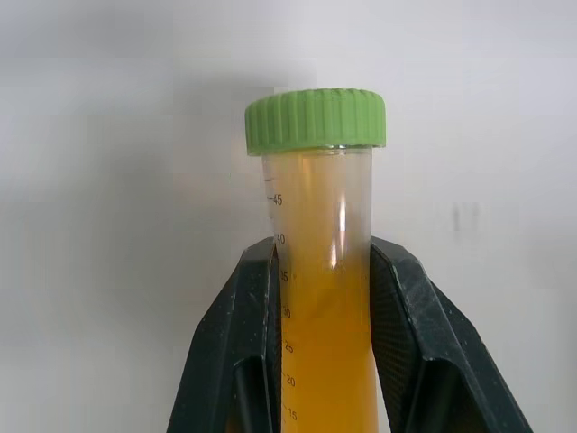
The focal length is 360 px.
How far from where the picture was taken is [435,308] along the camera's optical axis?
65 millimetres

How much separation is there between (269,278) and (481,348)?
42mm

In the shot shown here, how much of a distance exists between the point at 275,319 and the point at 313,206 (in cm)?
2.6

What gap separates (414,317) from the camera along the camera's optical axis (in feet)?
0.208

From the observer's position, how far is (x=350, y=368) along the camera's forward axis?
0.281ft

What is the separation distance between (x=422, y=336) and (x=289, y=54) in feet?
0.348

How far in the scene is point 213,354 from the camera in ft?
0.200

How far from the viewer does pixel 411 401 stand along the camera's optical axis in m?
0.063

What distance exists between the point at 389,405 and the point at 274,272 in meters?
0.037

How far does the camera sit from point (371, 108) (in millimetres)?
77

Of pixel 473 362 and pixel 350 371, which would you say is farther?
pixel 350 371

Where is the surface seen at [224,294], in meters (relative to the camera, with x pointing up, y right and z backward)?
(-0.015, -0.013, -0.072)

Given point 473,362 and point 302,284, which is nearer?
point 473,362

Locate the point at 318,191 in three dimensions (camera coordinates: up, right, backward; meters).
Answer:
(0.006, 0.007, -0.079)

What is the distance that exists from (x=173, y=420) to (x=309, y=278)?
0.040m

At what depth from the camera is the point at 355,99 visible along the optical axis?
0.246ft

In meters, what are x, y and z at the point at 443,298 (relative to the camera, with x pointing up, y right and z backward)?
(-0.015, 0.030, -0.068)

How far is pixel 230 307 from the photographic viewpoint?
68mm

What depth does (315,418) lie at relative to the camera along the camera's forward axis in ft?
0.287
